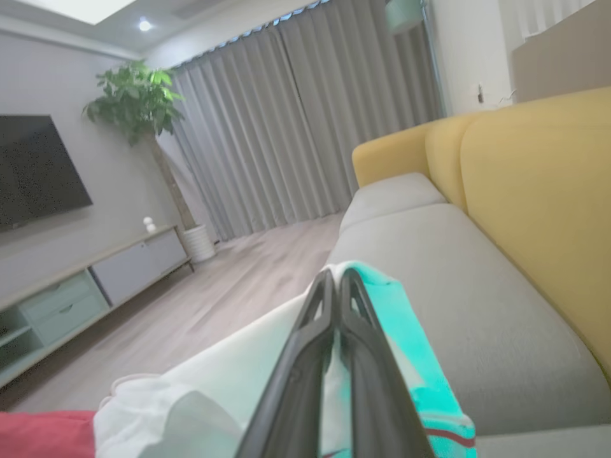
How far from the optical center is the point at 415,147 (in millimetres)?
2477

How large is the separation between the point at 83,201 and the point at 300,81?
7.605 ft

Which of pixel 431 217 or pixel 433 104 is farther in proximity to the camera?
pixel 433 104

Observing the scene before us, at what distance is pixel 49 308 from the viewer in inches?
74.35

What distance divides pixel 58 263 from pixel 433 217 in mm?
2556

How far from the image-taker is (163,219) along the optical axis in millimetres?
3361

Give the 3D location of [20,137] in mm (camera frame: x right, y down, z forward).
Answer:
(-1922, -614, 2257)

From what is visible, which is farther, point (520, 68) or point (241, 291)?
point (241, 291)

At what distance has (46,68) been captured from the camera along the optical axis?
8.676 feet

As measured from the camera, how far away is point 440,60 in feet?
9.096

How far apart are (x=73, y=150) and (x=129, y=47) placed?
150.5cm

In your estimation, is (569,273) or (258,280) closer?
(569,273)

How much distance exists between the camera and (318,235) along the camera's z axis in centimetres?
295.3

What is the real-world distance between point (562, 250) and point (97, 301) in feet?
8.239

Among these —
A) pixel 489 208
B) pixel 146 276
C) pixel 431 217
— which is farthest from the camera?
pixel 146 276

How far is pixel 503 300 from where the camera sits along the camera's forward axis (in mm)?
571

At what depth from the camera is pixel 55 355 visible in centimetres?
215.3

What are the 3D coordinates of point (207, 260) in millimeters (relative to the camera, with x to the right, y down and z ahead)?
(-1046, 343, 3440)

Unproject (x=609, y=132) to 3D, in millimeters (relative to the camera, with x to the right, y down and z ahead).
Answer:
(425, -138, 400)

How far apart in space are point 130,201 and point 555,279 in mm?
3276

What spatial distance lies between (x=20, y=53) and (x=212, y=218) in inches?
88.07

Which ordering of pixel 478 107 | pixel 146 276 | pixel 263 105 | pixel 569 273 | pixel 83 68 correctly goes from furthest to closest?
pixel 263 105
pixel 83 68
pixel 146 276
pixel 478 107
pixel 569 273

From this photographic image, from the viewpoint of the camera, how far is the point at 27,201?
2189 mm
